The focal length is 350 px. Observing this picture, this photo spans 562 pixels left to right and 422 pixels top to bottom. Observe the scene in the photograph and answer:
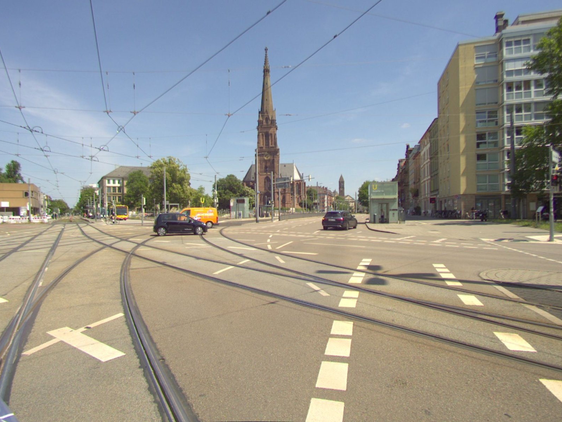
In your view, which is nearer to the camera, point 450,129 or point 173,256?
point 173,256

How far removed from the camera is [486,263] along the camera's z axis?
8.90 m

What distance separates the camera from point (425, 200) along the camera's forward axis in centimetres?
7682

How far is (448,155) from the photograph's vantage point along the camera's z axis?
183 ft

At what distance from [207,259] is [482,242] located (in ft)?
41.2

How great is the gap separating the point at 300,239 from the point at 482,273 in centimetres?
991

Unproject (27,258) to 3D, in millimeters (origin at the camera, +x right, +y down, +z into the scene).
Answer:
(-8364, 1530, 10992)

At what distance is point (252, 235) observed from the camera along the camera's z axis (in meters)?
20.1

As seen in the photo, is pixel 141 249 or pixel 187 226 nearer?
pixel 141 249

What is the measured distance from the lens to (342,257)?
10701mm

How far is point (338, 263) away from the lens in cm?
975

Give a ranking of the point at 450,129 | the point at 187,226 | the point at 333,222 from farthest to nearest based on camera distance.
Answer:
the point at 450,129 → the point at 333,222 → the point at 187,226

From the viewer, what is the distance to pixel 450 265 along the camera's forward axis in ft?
28.9

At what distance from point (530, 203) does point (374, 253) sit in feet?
146

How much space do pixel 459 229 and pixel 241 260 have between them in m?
19.0

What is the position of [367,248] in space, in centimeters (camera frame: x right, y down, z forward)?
(308, 130, 1281)

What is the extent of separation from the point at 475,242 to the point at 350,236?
5.83 metres

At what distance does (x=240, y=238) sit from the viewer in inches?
733

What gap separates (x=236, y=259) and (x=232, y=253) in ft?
5.73

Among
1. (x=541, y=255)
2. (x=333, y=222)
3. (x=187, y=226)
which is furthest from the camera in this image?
(x=333, y=222)

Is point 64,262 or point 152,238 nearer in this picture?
point 64,262

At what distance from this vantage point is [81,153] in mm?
23841

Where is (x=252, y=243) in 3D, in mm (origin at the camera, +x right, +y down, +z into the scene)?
(-1298, 1417, 15634)
